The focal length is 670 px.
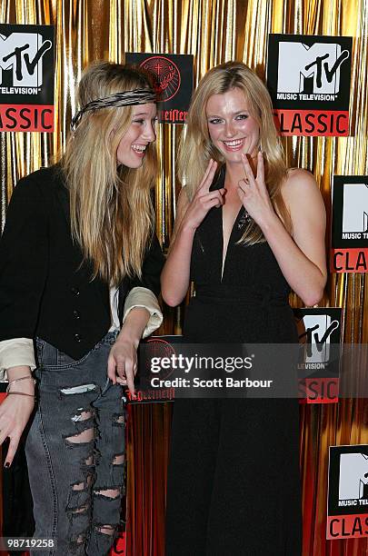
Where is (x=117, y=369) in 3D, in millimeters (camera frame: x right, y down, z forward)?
(-143, 197, 1454)

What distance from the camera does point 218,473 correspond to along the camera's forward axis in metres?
1.70

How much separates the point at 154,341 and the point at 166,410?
0.82 feet

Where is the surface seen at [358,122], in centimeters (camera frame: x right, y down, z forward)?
(60, -53, 230)

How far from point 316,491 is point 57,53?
175cm

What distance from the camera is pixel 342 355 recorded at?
2383mm

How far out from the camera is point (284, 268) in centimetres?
164

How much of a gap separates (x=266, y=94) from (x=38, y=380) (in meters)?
0.93

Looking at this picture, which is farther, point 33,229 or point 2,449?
point 2,449

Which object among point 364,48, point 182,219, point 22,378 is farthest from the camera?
point 364,48

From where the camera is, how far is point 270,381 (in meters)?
1.72

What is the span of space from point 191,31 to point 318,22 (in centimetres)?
43

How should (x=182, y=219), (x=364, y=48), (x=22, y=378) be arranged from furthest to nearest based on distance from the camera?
(x=364, y=48) > (x=182, y=219) > (x=22, y=378)

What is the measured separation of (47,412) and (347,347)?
1.29 metres

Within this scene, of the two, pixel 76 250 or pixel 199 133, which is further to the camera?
pixel 199 133

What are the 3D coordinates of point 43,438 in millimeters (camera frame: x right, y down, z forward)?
(-296, 337, 1417)

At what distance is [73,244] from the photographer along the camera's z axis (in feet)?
4.81

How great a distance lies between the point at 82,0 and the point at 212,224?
89cm

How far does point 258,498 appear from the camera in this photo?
1684 millimetres

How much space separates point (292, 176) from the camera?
5.73 feet

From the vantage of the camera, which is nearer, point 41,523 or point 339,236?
point 41,523

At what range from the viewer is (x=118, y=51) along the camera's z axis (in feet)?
7.01

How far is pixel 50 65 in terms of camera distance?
2.11m
